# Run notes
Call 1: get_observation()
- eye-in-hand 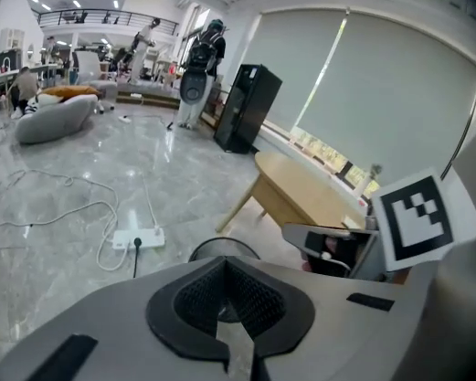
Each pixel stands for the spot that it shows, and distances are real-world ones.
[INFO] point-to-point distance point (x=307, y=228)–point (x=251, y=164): 5.3 ft
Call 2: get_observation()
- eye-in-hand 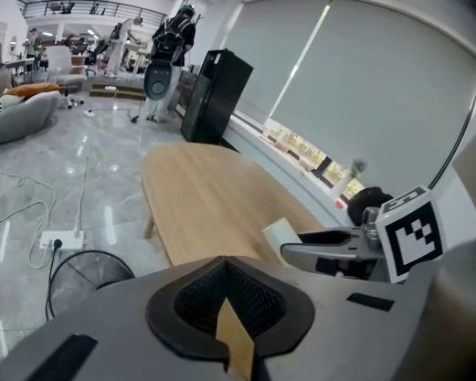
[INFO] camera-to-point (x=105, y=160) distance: 2.4 ft
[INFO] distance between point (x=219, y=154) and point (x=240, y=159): 0.3 ft
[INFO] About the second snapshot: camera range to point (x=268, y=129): 5.2 ft
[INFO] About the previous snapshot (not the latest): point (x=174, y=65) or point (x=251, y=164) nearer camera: point (x=251, y=164)
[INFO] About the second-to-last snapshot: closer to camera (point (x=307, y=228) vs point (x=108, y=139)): point (x=307, y=228)
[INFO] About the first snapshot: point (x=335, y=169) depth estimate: 4.9 ft
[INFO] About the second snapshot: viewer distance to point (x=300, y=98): 4.2 ft
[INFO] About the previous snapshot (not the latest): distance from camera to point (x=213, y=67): 4.5 ft
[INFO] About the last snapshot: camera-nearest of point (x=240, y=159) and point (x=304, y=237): point (x=304, y=237)
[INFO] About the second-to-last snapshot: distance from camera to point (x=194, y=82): 4.4 ft
